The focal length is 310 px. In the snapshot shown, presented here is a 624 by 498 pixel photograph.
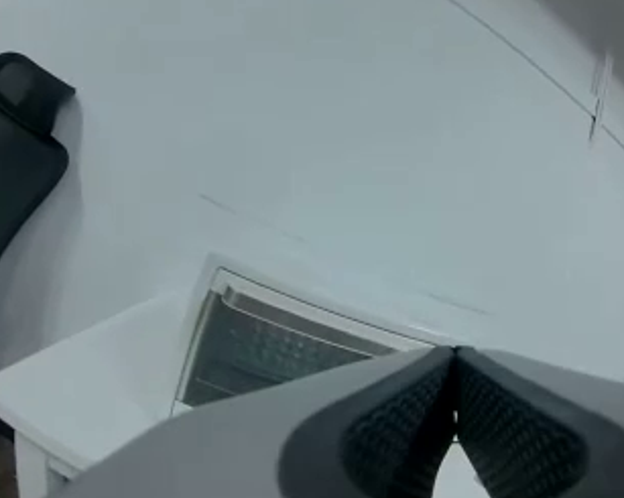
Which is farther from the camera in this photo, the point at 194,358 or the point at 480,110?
the point at 480,110

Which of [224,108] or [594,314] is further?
[594,314]

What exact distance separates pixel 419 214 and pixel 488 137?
41.0 centimetres

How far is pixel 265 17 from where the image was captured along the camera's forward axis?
34.30 inches

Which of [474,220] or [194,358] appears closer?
[194,358]

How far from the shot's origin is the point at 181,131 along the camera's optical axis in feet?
2.893

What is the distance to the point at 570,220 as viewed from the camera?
0.954m

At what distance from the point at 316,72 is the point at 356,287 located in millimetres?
673

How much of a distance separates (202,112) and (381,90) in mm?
546

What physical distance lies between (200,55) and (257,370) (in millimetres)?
862

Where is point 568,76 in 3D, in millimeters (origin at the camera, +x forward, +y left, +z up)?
(925, -1124, 809)

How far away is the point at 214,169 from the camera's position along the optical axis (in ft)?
2.929

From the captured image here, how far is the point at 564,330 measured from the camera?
97.5 cm

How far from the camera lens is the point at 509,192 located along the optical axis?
0.934 m

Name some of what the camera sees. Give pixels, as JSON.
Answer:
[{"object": "toaster oven", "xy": [281, 344]}]

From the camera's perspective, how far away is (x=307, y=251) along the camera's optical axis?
0.916 metres

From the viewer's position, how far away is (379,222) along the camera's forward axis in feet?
3.021

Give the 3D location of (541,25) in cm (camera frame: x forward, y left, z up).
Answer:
(91.2, -98.5, 106.6)
